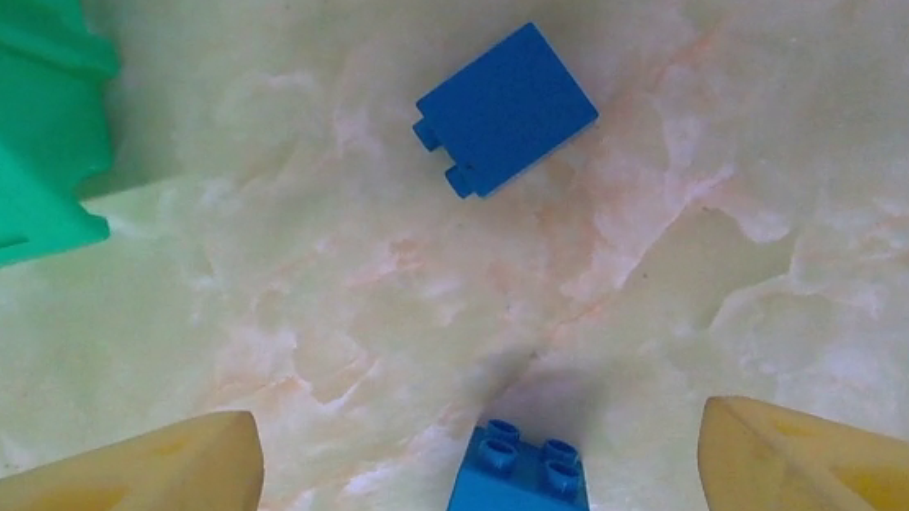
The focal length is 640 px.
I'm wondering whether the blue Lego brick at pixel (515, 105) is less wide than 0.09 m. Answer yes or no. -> Yes.
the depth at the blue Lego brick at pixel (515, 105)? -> 0.170 m.
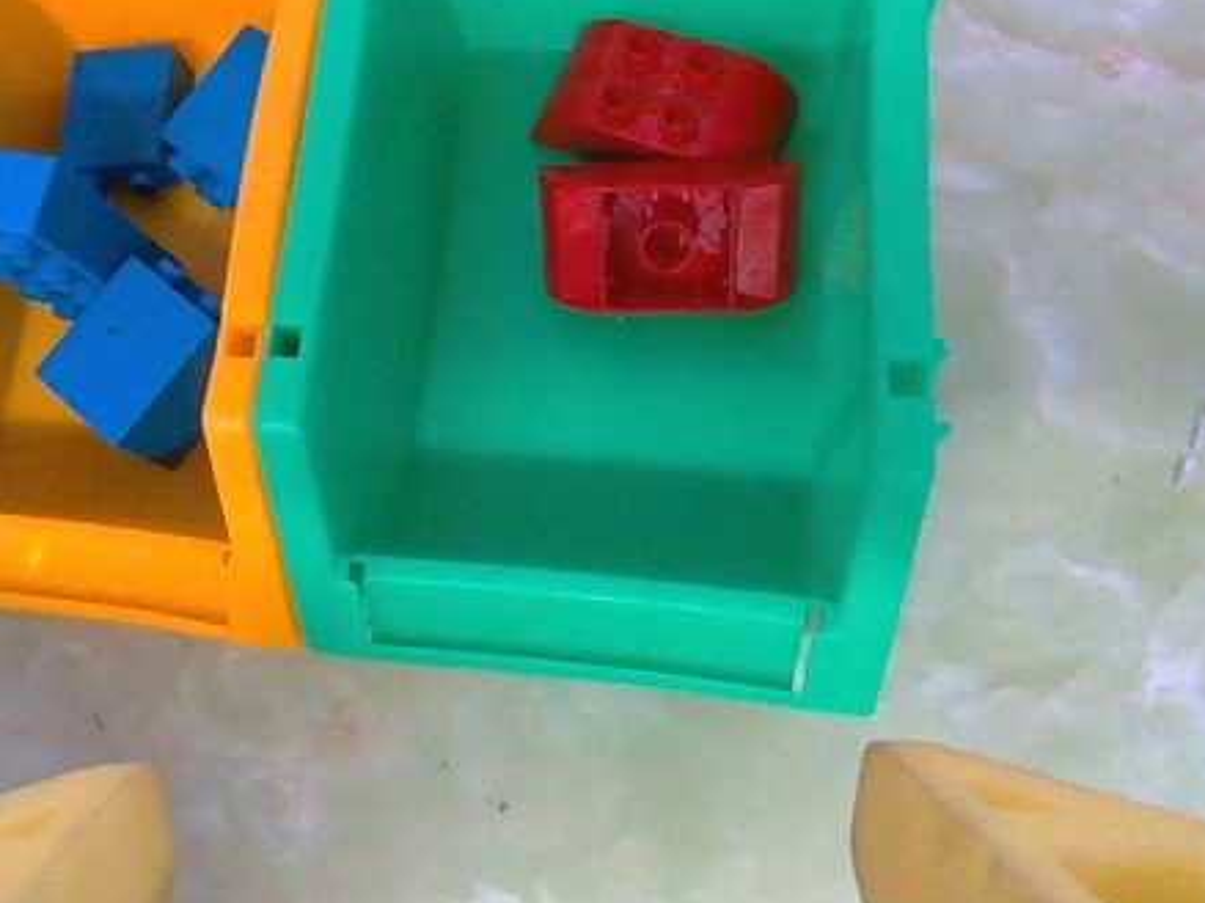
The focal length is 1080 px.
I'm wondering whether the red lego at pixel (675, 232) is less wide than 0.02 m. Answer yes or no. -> No.
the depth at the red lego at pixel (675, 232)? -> 0.250 m.
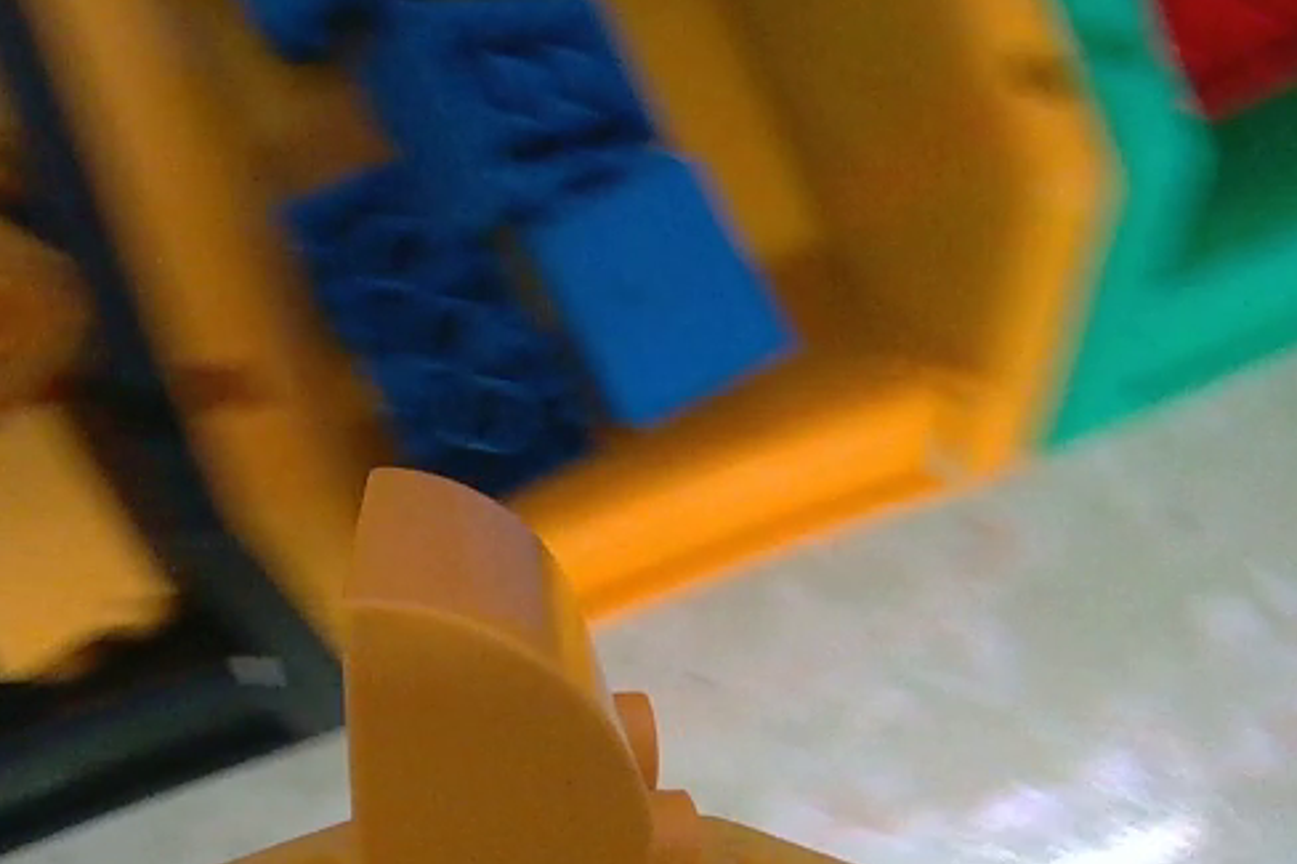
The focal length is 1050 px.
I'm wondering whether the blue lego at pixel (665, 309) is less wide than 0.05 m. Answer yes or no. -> Yes.
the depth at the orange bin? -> 0.169 m.
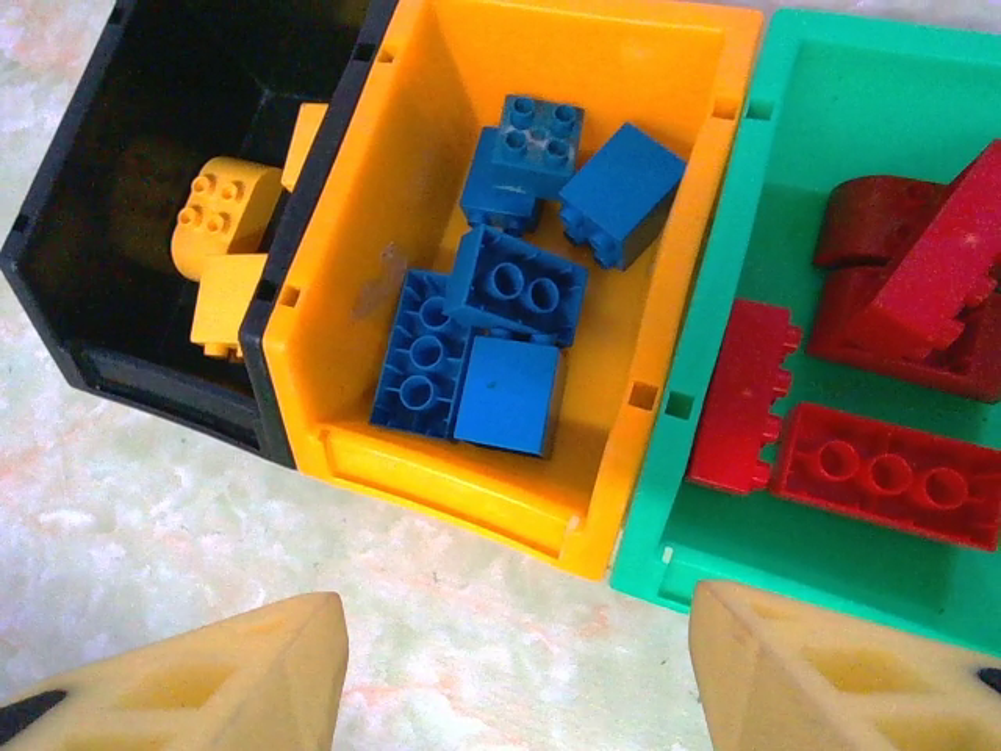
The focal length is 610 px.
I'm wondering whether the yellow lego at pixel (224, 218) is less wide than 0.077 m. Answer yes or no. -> Yes.
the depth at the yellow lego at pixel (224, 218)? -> 0.271 m.
